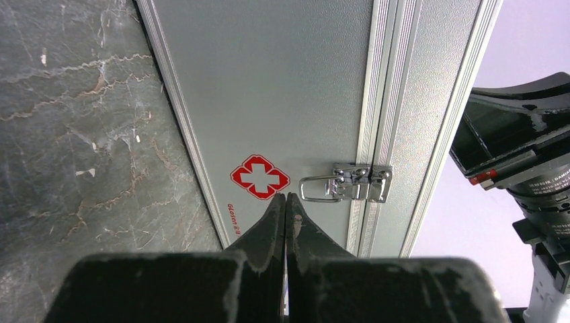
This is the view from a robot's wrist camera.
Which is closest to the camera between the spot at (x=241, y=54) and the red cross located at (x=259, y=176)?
The spot at (x=241, y=54)
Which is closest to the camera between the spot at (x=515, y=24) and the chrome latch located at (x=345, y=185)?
The chrome latch located at (x=345, y=185)
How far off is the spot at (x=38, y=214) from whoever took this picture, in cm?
Roughly 9.4 centimeters
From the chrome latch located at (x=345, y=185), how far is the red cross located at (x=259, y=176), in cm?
Roughly 5.7 centimeters
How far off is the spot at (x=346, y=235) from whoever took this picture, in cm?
Roughly 22.2 centimeters
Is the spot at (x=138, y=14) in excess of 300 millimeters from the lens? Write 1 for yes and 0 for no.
0
